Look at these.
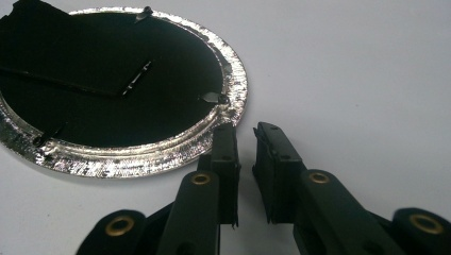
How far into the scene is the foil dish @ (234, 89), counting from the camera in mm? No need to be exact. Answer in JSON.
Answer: {"estimate_mm": 116}
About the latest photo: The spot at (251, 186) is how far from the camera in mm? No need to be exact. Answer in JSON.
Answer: {"estimate_mm": 109}
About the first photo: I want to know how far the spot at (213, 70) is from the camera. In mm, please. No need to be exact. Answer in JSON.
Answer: {"estimate_mm": 123}
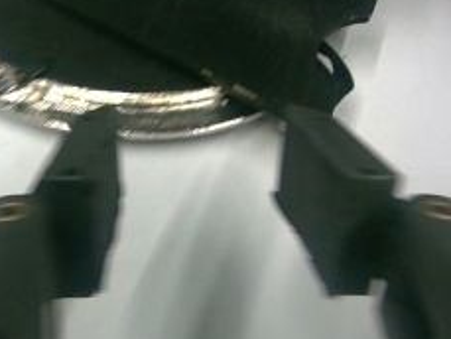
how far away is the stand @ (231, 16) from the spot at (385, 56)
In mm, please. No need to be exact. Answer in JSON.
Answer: {"estimate_mm": 63}
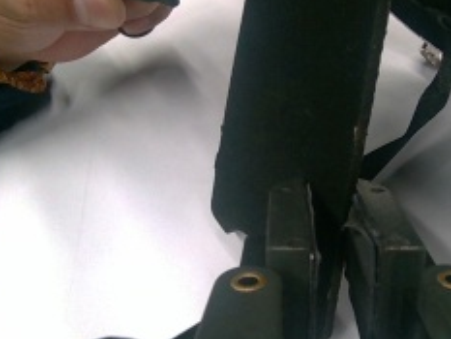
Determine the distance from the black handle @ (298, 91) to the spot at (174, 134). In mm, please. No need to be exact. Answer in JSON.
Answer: {"estimate_mm": 134}
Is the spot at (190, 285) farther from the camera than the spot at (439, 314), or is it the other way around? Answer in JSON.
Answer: {"estimate": "spot at (190, 285)"}
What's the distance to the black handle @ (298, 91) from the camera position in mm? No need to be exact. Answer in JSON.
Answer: {"estimate_mm": 91}
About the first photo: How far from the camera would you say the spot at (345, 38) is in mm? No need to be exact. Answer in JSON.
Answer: {"estimate_mm": 159}
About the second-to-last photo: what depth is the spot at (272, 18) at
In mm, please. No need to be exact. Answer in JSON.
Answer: {"estimate_mm": 158}
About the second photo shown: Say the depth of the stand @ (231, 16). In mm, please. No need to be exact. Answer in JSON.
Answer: {"estimate_mm": 160}
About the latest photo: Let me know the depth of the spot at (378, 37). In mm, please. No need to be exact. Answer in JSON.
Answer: {"estimate_mm": 77}
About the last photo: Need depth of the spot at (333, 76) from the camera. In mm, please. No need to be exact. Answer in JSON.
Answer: {"estimate_mm": 84}
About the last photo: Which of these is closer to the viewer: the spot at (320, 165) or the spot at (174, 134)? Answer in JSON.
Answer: {"estimate": "spot at (320, 165)"}
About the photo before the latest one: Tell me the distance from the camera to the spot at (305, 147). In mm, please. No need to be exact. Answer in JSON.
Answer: {"estimate_mm": 92}
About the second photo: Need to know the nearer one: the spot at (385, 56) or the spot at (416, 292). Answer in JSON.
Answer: {"estimate": "spot at (416, 292)"}
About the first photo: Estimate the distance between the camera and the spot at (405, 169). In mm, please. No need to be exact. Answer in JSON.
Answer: {"estimate_mm": 111}
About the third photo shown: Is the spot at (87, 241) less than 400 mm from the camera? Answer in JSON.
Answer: {"estimate": true}
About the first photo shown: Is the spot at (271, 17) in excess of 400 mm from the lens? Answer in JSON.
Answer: {"estimate": false}
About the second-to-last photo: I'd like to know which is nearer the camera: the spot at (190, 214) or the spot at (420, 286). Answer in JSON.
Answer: {"estimate": "spot at (420, 286)"}
